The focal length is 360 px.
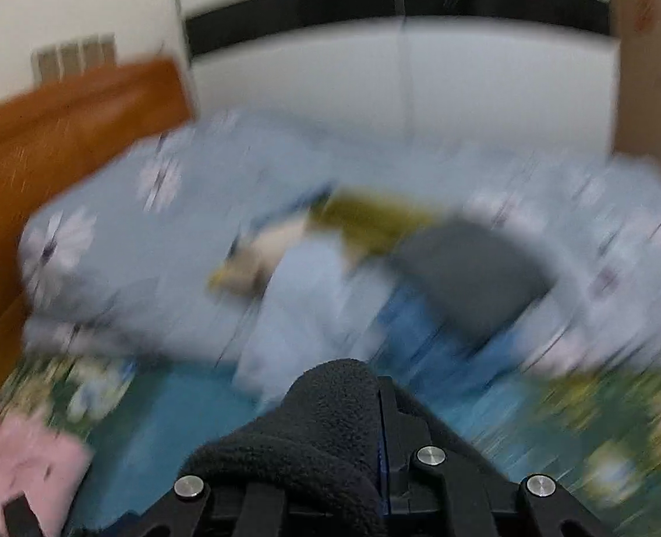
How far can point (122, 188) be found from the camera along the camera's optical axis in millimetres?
781

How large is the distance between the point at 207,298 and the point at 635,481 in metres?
0.719

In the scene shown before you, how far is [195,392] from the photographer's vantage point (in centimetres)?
52.7

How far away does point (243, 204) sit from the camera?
3.176ft

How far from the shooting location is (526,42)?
118.6 cm

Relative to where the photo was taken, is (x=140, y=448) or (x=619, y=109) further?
(x=619, y=109)

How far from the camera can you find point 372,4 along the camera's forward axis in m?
1.257

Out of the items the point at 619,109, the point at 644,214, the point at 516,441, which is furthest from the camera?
the point at 619,109

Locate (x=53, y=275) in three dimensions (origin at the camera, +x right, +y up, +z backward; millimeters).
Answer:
(-581, -2, -584)

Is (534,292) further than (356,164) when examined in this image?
No

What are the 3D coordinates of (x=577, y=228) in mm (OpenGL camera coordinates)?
(563, 103, -678)

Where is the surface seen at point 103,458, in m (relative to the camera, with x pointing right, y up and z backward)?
(-0.372, -0.291, -0.426)

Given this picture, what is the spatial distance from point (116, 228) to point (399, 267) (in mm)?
622

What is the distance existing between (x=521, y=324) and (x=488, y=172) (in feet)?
2.374

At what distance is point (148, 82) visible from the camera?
1.165 meters

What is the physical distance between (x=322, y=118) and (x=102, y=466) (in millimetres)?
1590

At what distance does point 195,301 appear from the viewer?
0.600 metres

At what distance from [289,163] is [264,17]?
0.866 metres

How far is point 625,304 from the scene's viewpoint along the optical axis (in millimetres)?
433

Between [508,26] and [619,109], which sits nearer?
[508,26]

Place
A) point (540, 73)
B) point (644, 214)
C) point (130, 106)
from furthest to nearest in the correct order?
1. point (540, 73)
2. point (130, 106)
3. point (644, 214)

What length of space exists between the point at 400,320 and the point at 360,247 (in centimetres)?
21.2

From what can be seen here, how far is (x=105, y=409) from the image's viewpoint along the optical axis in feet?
1.678
